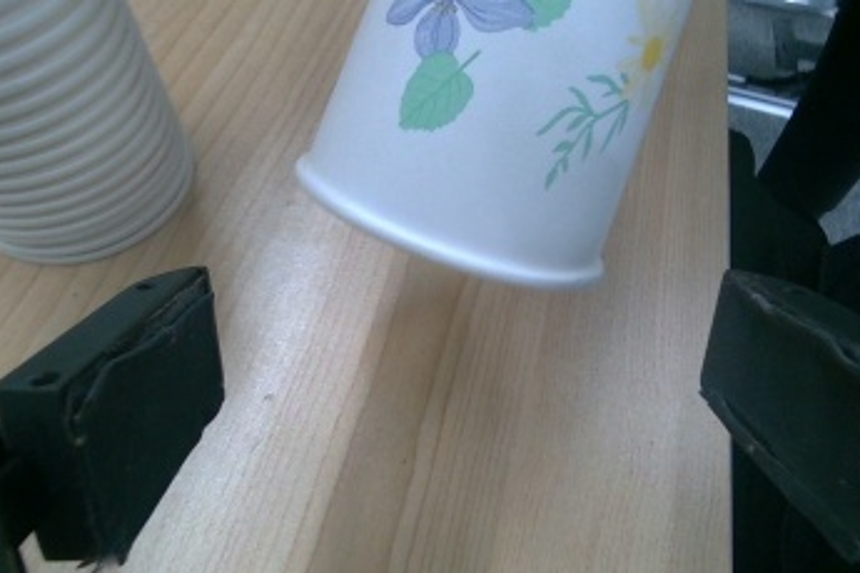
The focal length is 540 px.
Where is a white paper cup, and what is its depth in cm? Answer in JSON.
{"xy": [469, 155], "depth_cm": 9.4}
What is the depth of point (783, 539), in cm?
20.6
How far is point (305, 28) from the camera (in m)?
0.236
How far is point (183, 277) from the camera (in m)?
0.088
